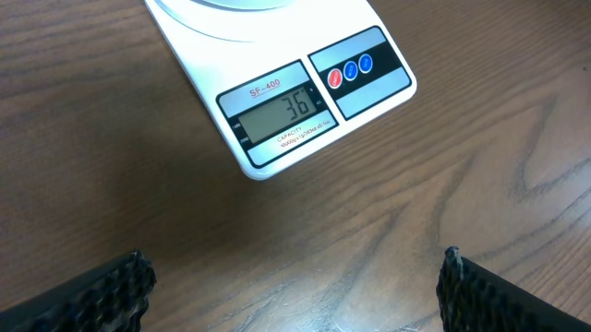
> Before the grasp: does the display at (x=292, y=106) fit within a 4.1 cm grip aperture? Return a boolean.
true
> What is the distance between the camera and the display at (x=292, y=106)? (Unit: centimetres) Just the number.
20.5
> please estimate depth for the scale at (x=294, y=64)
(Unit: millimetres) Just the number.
211
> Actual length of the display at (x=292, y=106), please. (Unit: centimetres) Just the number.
5.0
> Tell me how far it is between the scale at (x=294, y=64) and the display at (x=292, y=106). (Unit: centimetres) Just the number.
3.2
